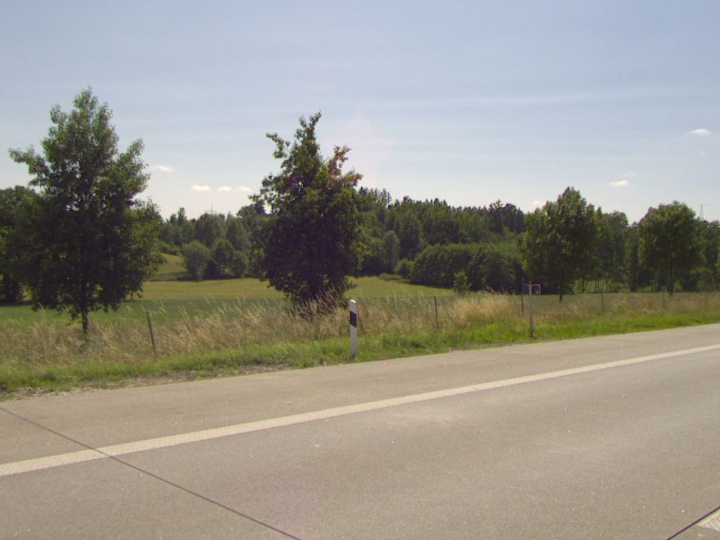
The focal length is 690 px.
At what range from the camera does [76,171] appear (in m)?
21.0

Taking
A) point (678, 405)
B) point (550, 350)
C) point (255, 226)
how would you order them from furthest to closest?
point (255, 226) > point (550, 350) > point (678, 405)

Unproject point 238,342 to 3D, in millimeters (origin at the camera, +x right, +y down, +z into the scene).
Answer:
(-2822, 1616, 15666)

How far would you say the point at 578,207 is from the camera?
148ft

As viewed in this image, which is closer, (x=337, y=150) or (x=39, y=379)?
(x=39, y=379)

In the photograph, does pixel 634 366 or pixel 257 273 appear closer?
pixel 634 366

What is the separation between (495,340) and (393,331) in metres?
2.77

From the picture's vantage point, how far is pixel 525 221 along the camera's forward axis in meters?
46.1

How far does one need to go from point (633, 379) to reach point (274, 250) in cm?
2001

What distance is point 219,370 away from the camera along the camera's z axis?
37.5ft

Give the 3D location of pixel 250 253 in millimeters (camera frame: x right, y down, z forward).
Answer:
(-4530, -638, 28193)

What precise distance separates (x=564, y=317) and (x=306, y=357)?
628 inches

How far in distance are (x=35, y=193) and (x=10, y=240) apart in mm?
1662

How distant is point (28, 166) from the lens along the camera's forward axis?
2177 centimetres

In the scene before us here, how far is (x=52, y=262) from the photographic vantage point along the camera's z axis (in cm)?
2099

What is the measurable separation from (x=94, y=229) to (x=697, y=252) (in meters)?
47.5

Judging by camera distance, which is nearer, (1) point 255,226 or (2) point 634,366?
(2) point 634,366

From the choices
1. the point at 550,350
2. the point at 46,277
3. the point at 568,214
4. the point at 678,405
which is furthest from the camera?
the point at 568,214

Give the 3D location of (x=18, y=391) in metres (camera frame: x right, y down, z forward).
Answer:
(-4.64, 1.59, 8.87)

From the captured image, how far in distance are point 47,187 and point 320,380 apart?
1549cm

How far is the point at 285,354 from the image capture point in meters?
13.1

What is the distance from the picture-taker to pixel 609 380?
35.0 feet

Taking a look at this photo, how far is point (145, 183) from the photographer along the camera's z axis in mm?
23498
